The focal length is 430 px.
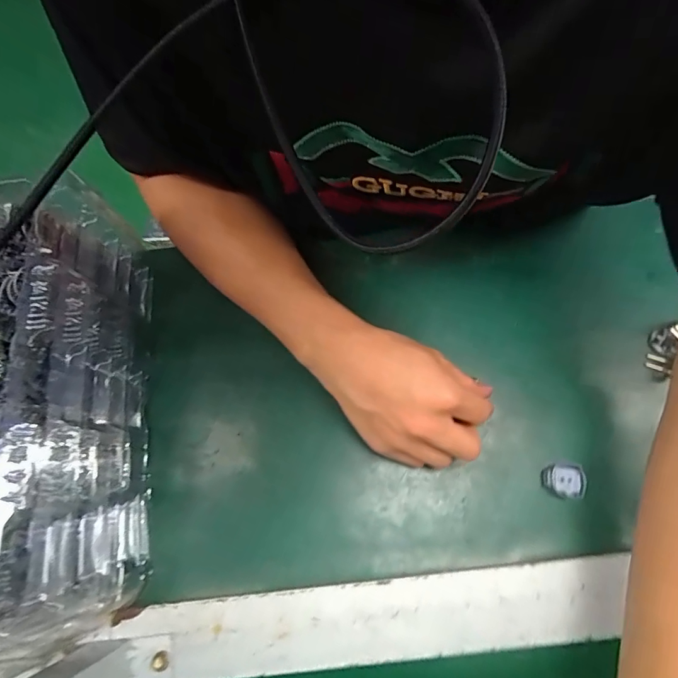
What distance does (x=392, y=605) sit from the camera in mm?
305

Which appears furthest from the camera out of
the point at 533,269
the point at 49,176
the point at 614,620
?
the point at 533,269

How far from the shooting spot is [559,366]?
373 millimetres

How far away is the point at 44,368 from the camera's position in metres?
0.262

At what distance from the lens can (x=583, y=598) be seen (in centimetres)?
30.3

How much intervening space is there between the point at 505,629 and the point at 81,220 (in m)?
0.407

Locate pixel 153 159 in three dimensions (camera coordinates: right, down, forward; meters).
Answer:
(-0.139, -0.134, 0.324)

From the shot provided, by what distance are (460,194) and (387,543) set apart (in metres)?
0.256

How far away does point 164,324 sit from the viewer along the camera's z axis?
0.382 m

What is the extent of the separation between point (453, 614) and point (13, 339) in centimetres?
33.3

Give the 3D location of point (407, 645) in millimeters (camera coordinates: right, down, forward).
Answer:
(47, 210, 297)

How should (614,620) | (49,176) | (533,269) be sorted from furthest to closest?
(533,269), (614,620), (49,176)

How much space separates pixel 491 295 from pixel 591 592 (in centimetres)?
23.5

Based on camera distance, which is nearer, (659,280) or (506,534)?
(506,534)

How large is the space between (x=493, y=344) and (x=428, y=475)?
0.125m

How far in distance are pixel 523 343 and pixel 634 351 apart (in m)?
0.104

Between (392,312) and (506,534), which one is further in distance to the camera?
(392,312)

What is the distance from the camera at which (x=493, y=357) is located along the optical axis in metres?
0.371

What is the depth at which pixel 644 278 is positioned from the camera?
15.60 inches

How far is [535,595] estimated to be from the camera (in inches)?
12.07

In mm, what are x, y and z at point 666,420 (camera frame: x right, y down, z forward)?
(201, 50, 265)

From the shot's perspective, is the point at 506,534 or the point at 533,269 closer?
the point at 506,534

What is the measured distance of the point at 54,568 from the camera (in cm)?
24.4
